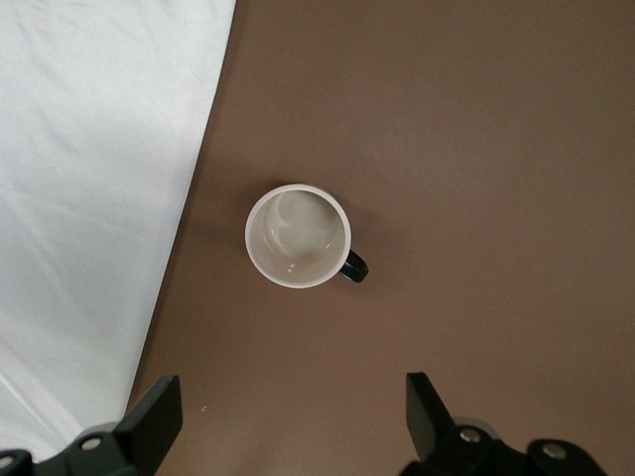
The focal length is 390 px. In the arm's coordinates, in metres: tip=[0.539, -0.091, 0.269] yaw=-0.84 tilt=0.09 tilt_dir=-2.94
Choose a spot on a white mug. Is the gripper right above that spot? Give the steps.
White mug: pixel (298, 236)
Going straight down, the gripper lands at: (318, 247)
Offset right in the picture ≈ -0.023 m
Offset up in the picture ≈ 0.012 m
Picture right, in the arm's axes = (cos(yaw), sin(yaw)) = (cos(-0.84), sin(-0.84)) = (0.667, -0.745)
Picture up, in the arm's axes = (-sin(yaw), cos(yaw)) = (0.745, 0.667)
Move = offset right × picture right + offset up × picture up = -0.023 × (0.667, -0.745) + 0.012 × (0.745, 0.667) = (-0.006, 0.025) m
Target = tip + move = (0.539, -0.091) + (-0.006, 0.025) = (0.533, -0.066) m
Distance to move = √((-0.006)² + 0.025²) = 0.026 m
Lined up (within 0.02 m)? 0.026 ≥ 0.02, so no
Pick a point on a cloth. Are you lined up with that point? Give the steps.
Cloth: pixel (89, 198)
Going straight down, the gripper lands at: (318, 247)
Offset right in the picture ≈ -0.254 m
Offset up in the picture ≈ 0.056 m
Picture right, in the arm's axes = (cos(yaw), sin(yaw)) = (cos(-0.84), sin(-0.84)) = (0.667, -0.745)
Picture up, in the arm's axes = (-sin(yaw), cos(yaw)) = (0.745, 0.667)
Move = offset right × picture right + offset up × picture up = -0.254 × (0.667, -0.745) + 0.056 × (0.745, 0.667) = (-0.128, 0.227) m
Target = tip + move = (0.539, -0.091) + (-0.128, 0.227) = (0.411, 0.136) m
Distance to move = √((-0.128)² + 0.227²) = 0.261 m
Lined up (within 0.02 m)? 0.261 ≥ 0.02, so no
